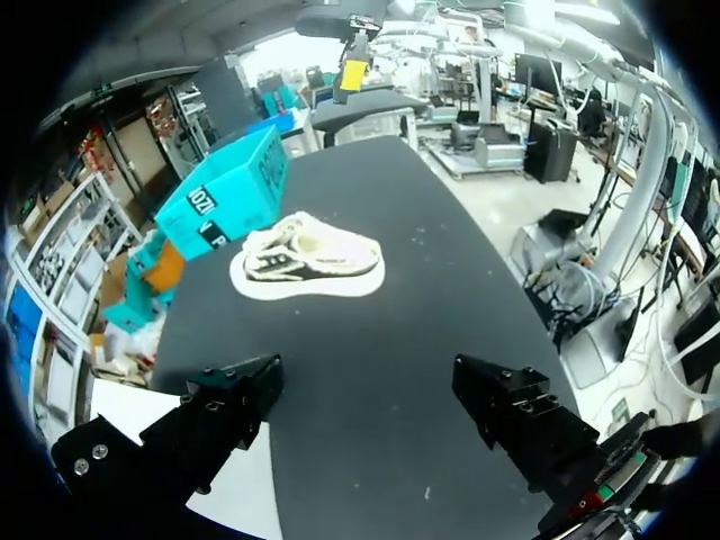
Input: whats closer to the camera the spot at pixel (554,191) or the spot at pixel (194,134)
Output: the spot at pixel (554,191)
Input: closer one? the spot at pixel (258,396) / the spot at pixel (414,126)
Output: The spot at pixel (258,396) is closer.
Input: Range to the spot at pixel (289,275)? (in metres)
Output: That's 0.31 m.
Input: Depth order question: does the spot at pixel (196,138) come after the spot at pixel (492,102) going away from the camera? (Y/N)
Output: Y.
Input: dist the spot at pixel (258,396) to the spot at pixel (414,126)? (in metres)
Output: Looks like 1.60 m.
